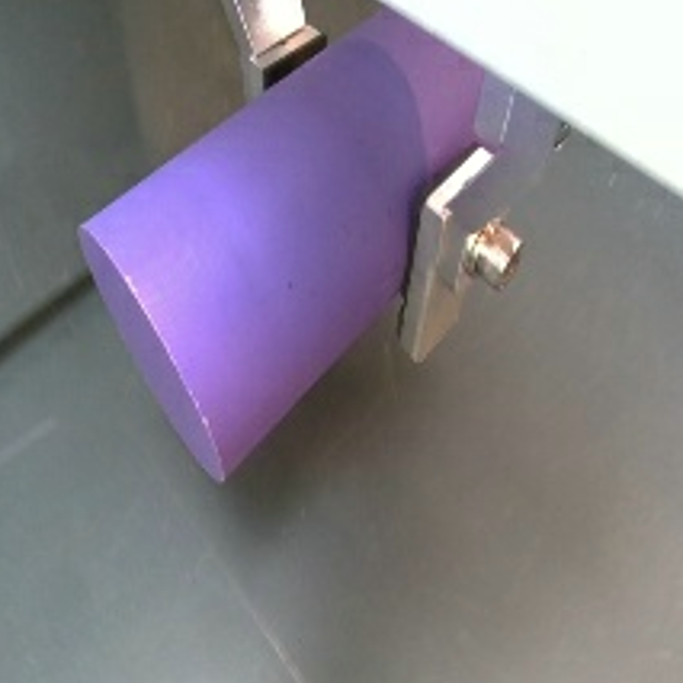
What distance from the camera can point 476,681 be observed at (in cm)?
12.9

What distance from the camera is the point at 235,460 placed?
118 mm

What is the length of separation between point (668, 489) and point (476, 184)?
10.0cm

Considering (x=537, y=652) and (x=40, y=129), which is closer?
(x=537, y=652)

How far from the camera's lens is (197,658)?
129 mm

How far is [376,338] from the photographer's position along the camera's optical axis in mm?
177

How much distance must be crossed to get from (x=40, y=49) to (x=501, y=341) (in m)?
0.174

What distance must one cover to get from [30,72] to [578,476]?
203 mm

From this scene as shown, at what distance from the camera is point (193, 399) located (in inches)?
4.09

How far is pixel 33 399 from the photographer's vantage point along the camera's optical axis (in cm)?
16.2

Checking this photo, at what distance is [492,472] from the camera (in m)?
0.155

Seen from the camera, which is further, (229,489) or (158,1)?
(158,1)

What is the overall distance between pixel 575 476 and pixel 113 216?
141mm

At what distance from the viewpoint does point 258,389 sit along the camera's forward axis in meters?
0.114

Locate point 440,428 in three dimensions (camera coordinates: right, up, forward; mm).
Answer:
(32, -21, 162)

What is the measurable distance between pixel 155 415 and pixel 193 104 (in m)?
0.094

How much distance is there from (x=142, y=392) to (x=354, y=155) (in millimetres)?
93

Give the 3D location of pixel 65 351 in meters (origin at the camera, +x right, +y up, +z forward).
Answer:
(-0.096, -0.002, 0.170)

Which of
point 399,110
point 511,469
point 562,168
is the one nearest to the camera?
point 399,110

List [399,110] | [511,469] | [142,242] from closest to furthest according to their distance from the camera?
[142,242] < [399,110] < [511,469]

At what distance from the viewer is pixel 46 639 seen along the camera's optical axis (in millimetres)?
129

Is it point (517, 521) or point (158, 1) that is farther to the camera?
point (158, 1)

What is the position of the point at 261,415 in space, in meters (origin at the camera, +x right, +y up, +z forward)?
(-0.019, -0.013, 0.118)
